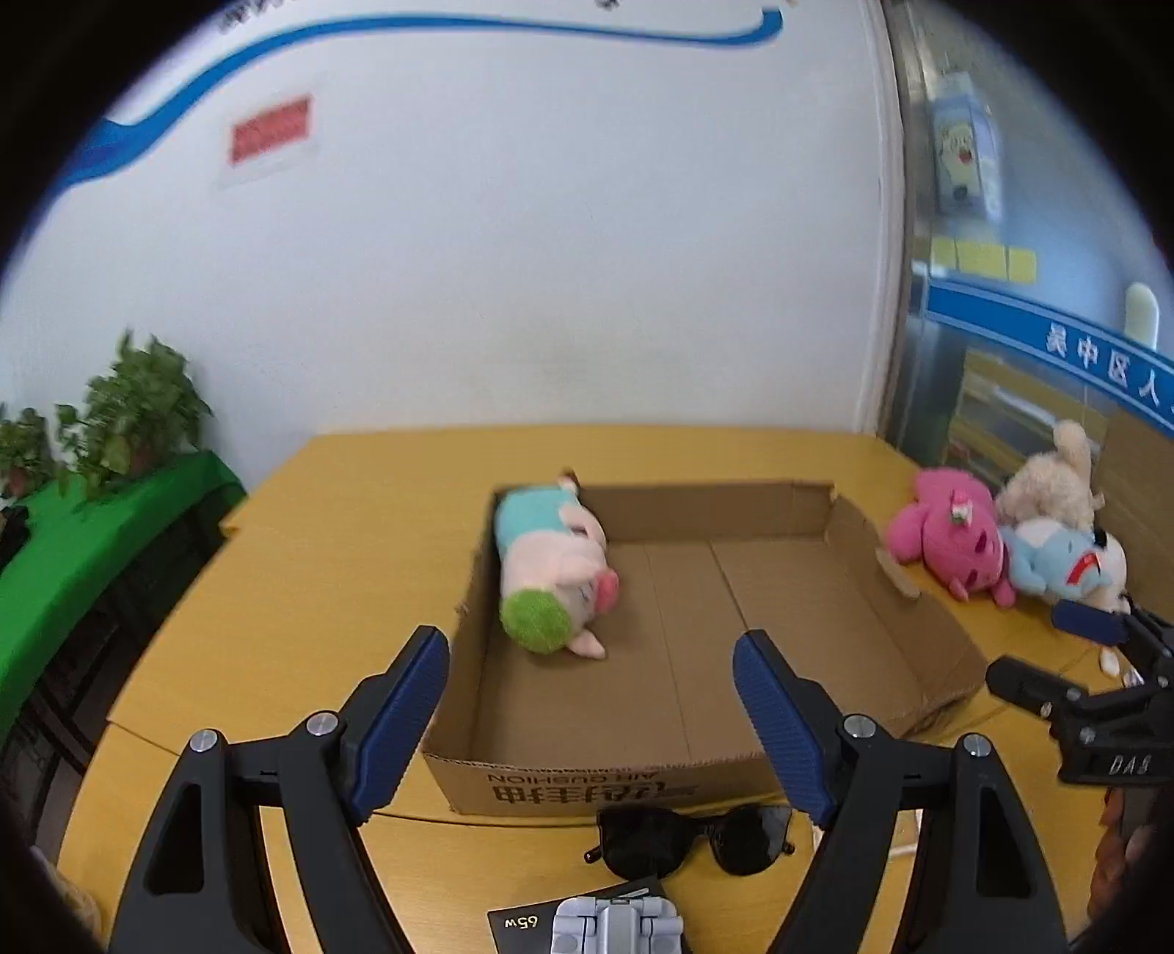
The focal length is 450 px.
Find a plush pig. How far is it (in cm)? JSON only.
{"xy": [558, 580], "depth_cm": 35.0}
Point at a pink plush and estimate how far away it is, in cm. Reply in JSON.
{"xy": [947, 544], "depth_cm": 44.8}
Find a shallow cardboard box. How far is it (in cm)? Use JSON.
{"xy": [910, 639], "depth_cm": 37.1}
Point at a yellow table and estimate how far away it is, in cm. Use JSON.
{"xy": [316, 558], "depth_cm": 50.8}
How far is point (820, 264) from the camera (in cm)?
79.4
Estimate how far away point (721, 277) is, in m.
0.809
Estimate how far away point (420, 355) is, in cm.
84.5
